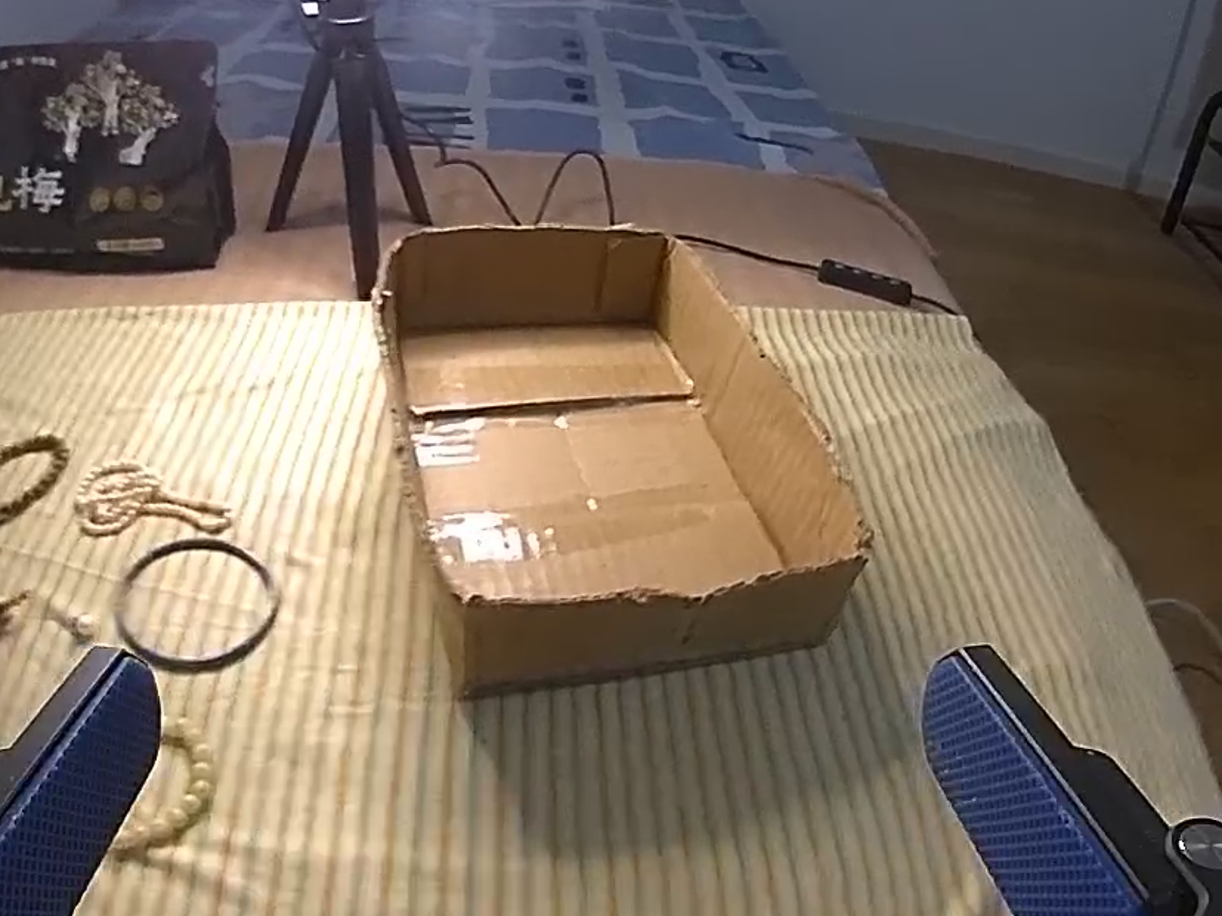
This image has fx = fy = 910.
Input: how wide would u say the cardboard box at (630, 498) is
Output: I'd say 190 millimetres.
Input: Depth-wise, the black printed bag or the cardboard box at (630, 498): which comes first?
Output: The cardboard box is the nearer one.
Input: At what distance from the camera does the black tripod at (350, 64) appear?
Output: About 528 millimetres from the camera.
